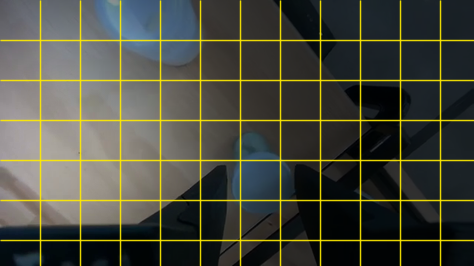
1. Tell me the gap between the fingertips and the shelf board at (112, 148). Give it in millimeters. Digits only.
107
